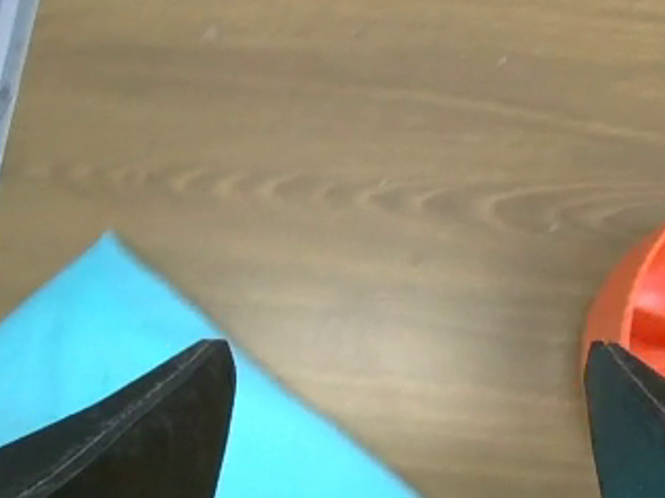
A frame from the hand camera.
> How much distance separates the camera from the spot at <174, 266>? Tell me briefly.
The spot at <174, 266> appears at a camera distance of 42.6cm.
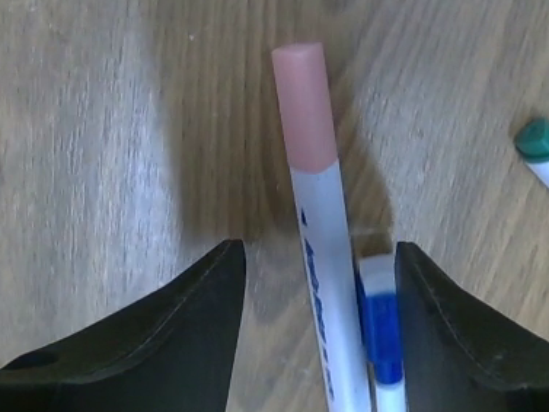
> How much distance separates the camera from the spot at <443, 21>? Tell me briefly.
The spot at <443, 21> appears at a camera distance of 13.6cm.
